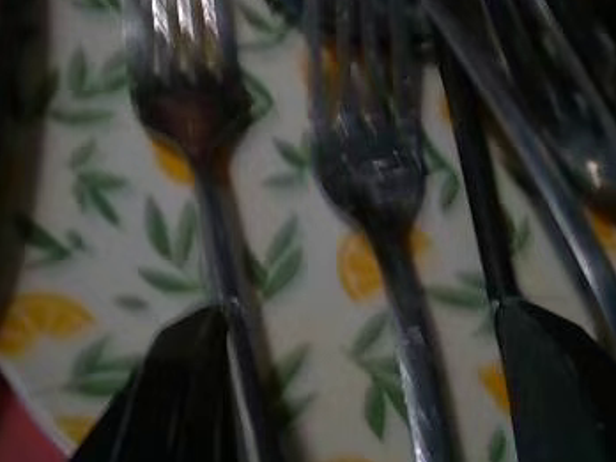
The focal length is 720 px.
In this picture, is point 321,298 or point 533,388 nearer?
point 533,388

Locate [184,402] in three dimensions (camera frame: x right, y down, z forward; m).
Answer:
(-0.014, 0.019, 0.081)

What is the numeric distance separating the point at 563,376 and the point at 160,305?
80 mm

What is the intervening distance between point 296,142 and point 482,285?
0.050 metres

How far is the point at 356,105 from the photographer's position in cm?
15.8

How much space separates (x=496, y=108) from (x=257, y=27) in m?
0.060

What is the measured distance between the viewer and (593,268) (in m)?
0.134

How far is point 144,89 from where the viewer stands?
0.521 ft

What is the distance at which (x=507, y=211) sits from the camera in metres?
0.149

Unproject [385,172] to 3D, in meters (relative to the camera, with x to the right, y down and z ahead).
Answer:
(0.016, -0.012, 0.150)

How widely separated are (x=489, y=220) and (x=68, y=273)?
8.6 cm

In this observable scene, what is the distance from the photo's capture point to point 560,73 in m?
0.150

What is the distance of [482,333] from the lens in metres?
0.137

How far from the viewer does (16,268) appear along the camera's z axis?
142mm

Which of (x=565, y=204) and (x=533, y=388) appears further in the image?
(x=565, y=204)

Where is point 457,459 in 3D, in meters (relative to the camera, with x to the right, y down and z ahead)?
(0.026, 0.039, 0.123)

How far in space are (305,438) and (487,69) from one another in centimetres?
8.5

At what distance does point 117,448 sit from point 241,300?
0.206ft

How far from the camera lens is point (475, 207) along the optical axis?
5.83 inches

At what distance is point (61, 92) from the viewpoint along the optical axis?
0.539 feet
